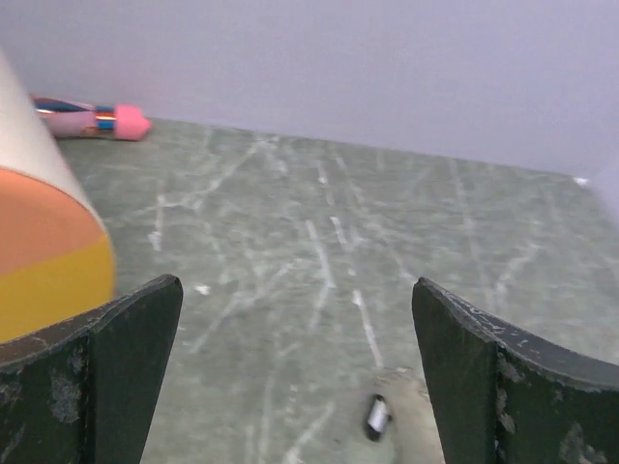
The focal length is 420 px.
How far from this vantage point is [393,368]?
17.68 inches

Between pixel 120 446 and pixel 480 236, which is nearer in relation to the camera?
pixel 120 446

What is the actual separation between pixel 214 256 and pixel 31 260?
255 mm

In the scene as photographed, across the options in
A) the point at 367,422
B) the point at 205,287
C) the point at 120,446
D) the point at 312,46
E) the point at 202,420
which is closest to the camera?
the point at 120,446

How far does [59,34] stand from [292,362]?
446mm

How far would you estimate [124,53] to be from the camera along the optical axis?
0.50 m

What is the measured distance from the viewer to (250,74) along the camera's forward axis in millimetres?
557

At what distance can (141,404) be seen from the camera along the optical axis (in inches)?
4.57

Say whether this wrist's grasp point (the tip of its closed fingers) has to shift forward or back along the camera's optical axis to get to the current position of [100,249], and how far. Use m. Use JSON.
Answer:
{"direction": "forward", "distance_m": 0.093}

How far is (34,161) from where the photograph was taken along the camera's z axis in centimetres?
19.6

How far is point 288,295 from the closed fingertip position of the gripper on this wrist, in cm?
32.0

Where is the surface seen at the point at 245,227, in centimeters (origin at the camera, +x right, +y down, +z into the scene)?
(-7.7, -0.5, 50.3)

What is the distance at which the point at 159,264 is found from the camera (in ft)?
1.43

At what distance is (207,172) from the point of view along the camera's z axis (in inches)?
21.20

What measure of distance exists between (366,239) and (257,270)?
0.532 feet

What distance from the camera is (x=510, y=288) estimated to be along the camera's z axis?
59.1 centimetres

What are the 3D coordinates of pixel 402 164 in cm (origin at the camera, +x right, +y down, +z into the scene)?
(15.6, -11.2, 69.5)

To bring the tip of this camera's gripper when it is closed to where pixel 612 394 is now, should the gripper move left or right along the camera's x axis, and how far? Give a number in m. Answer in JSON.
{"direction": "right", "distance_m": 0.042}

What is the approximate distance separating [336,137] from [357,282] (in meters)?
0.27

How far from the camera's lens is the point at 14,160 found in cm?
18.3

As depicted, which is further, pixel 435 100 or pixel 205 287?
pixel 435 100

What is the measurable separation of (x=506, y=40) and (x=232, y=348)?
0.56m

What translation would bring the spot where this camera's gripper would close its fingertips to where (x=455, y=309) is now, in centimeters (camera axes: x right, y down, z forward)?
(4.3, 0.2, -4.2)

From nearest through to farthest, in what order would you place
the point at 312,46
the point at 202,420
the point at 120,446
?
the point at 120,446, the point at 202,420, the point at 312,46

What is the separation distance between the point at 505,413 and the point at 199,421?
1.092 feet

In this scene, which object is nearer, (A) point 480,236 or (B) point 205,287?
(B) point 205,287

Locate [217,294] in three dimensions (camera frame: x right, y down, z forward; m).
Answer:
(-0.096, 0.065, 0.436)
